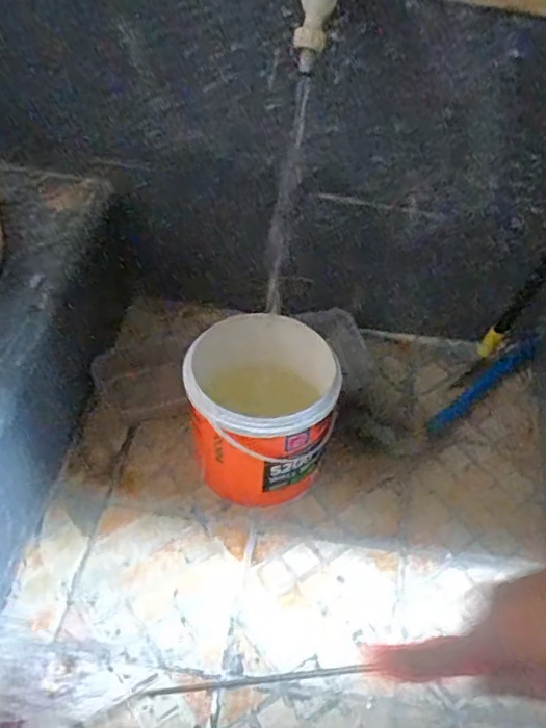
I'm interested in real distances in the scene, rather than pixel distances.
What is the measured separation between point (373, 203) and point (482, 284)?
225mm

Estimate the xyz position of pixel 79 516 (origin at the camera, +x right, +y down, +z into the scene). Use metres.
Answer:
(-0.252, 0.201, 0.844)

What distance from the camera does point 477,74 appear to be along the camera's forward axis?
861 millimetres

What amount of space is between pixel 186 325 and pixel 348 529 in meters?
0.42

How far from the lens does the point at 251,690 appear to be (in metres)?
0.69

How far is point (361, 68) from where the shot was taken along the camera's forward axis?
841 mm

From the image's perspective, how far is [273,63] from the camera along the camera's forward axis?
88.2 cm

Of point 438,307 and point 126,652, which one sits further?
point 438,307

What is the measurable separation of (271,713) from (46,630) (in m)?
0.28

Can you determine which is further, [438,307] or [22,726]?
[438,307]

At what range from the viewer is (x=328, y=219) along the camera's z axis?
0.99 m

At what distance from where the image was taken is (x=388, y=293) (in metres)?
1.07

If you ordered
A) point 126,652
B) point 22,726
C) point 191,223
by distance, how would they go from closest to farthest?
point 22,726, point 126,652, point 191,223

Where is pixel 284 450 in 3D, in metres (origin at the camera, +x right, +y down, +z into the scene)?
(0.014, 0.107, 0.783)

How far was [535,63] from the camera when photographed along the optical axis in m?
0.85

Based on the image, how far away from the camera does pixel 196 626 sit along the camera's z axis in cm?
75.1

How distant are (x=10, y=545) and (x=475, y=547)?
0.59 meters

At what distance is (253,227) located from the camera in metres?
1.06

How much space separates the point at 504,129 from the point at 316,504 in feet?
1.87

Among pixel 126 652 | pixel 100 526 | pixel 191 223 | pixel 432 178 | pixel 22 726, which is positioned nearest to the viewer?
pixel 22 726

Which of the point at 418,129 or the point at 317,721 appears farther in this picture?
the point at 418,129

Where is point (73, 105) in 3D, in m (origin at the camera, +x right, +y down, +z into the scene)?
(-0.261, -0.335, 0.927)

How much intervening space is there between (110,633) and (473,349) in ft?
2.33
